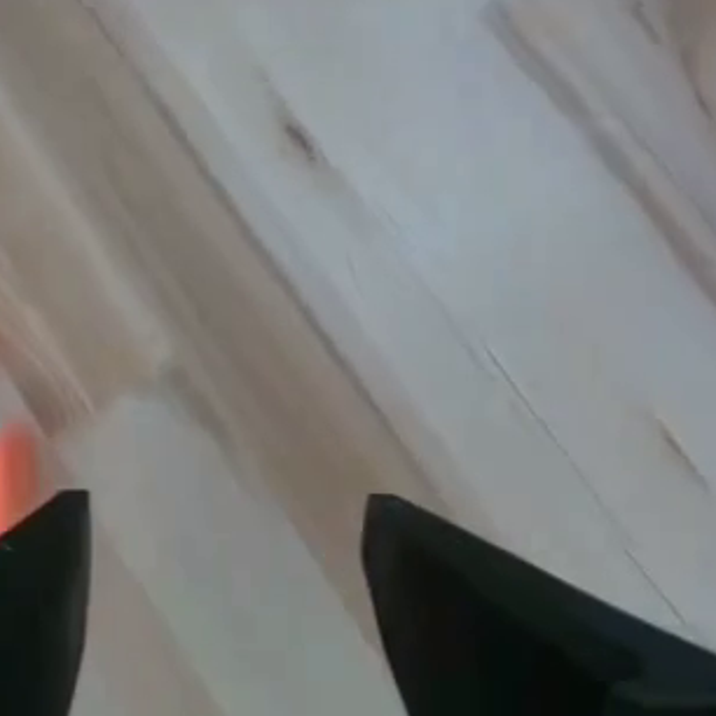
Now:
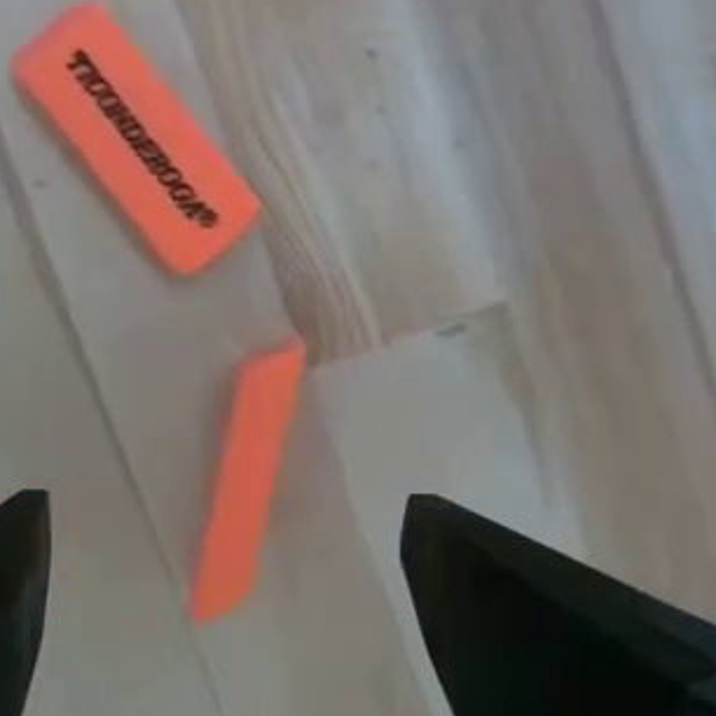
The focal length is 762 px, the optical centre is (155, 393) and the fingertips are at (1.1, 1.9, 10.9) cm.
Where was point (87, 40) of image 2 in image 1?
out of view
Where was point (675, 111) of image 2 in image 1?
[256, 184]
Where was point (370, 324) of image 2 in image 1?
[86, 400]
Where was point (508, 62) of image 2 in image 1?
[132, 189]
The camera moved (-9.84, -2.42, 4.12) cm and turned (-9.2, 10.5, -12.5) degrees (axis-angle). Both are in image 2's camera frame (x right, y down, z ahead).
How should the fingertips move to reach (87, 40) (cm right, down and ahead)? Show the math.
Match in image 1: out of view, so can't triangulate
Depth by eye ≈ 14.8 cm
Right of the camera = (x - centre x) * depth / focal length = (87 - 155) * 14.8 / 762 = -1.3 cm
Down from the camera = (y - centre y) * depth / focal length = (40 - 393) * 14.8 / 762 = -6.9 cm
From the fingertips = (right, down, depth) - fingertips = (-1.3, -6.9, 14.8) - (1.1, 1.9, 10.9) = (-2.4, -8.8, 3.9) cm
Between the fingers? no
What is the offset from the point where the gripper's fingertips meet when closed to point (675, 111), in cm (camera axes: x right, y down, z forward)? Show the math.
Match in image 1: (256, 184)
Lens distortion: small
With the camera's turn undone = (256, 184) rotated by (9.2, -10.5, 12.5) degrees = (177, 63)
Parallax in x = 177 - 675 = -498 px
Pixels from centre = 177 - 155 = 22 px
Depth = (focal length * move right - pixels from centre * move ahead) / parallax = (762 * (-9.84) - 22 * 4.12) / (-498) = (-7498.08 - 90.64) / (-498) = -7588.72 / (-498) = 15.2 cm
Right of the camera = (x - centre x) * depth / focal length = (675 - 155) * 15.2 / 762 = 10.4 cm
Down from the camera = (y - centre y) * depth / focal length = (111 - 393) * 15.2 / 762 = -5.6 cm
From the fingertips = (right, down, depth) - fingertips = (10.4, -5.6, 15.2) - (1.1, 1.9, 10.9) = (9.3, -7.5, 4.3) cm
Between the fingers? no
